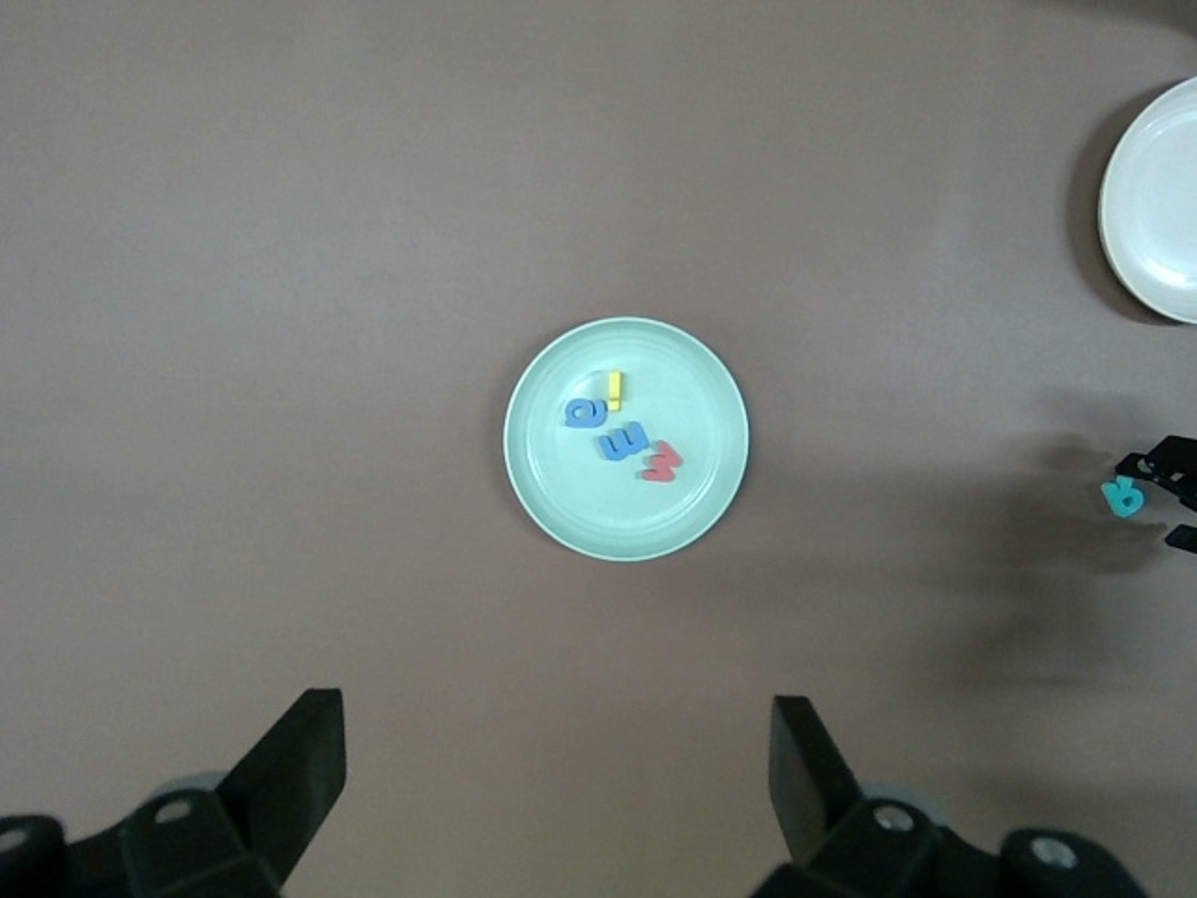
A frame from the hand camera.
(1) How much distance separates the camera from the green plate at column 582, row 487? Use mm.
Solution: Roughly 615 millimetres from the viewpoint.
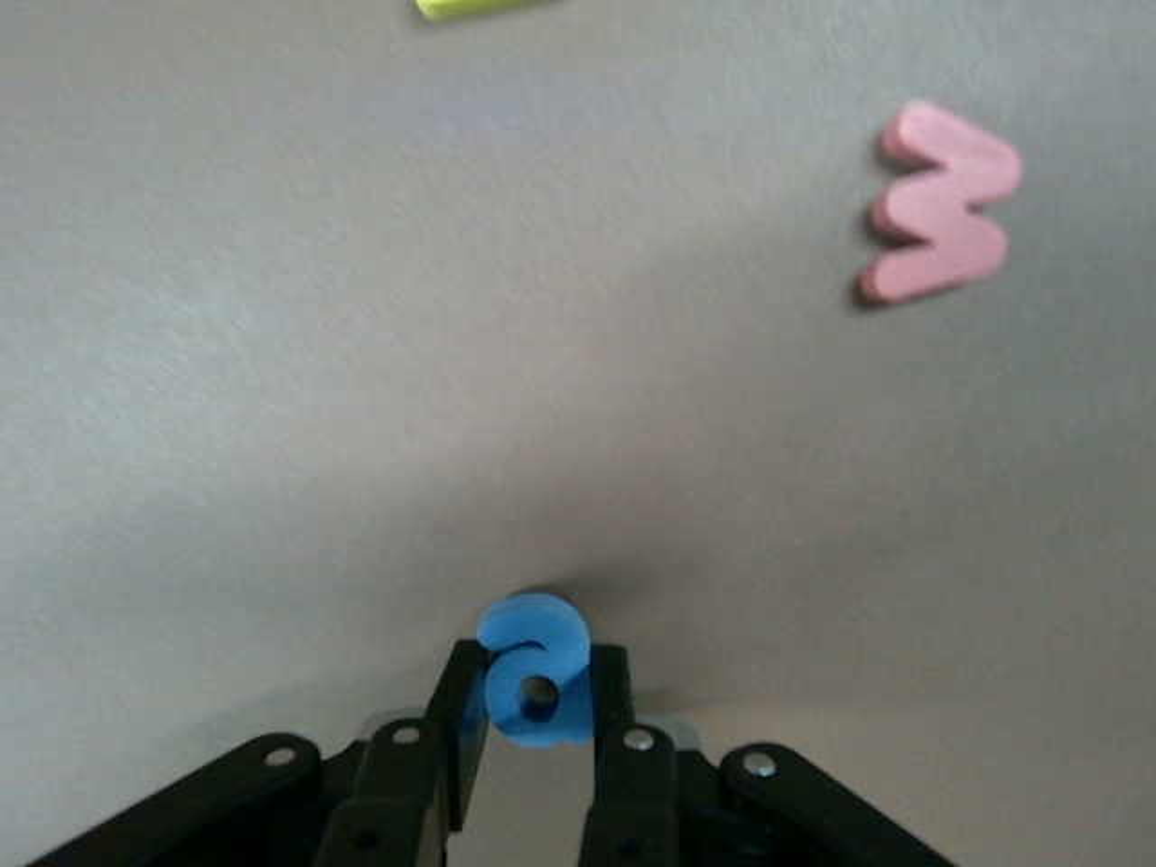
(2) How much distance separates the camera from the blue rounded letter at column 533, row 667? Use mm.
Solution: Roughly 149 millimetres from the viewpoint.
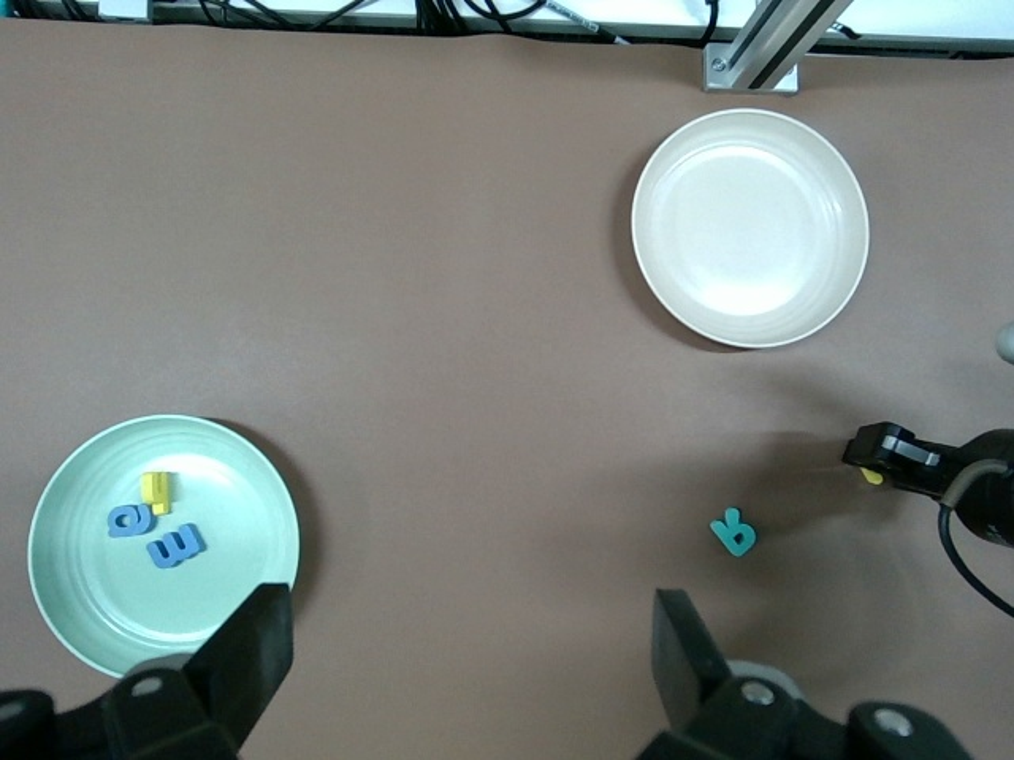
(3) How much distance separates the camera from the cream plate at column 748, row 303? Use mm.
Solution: Roughly 515 millimetres from the viewpoint.
